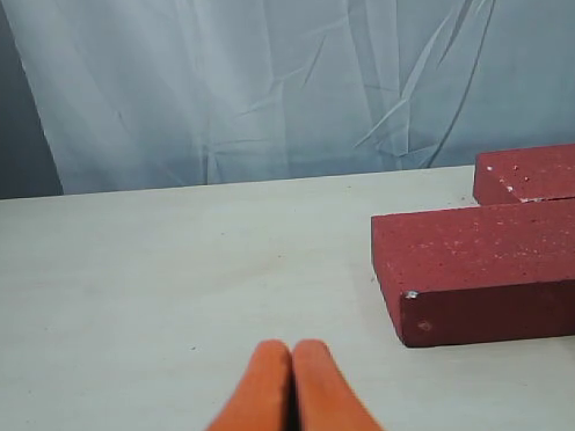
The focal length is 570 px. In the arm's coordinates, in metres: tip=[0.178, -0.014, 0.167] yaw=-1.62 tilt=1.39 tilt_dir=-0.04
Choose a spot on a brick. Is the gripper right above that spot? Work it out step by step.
Brick: at (488, 274)
Going straight down, the gripper lands: below the image
Offset right in the image ≈ 0.139 m
Offset up in the image ≈ 0.245 m
Image right, in the arm's axes = (cos(yaw), sin(yaw)) = (cos(-1.62), sin(-1.62)) = (-0.049, -0.999)
Image up, in the arm's axes = (-sin(yaw), cos(yaw)) = (0.999, -0.049)
Move = offset right · image right + offset up · image up = 0.139 · (-0.049, -0.999) + 0.245 · (0.999, -0.049) = (0.238, -0.151) m
Goal = tip + move = (0.178, -0.014) + (0.238, -0.151) = (0.416, -0.165) m
Distance to move = √(0.238² + (-0.151)²) = 0.282 m
Lined up (within 0.02 m)? 0.282 ≥ 0.02, so no
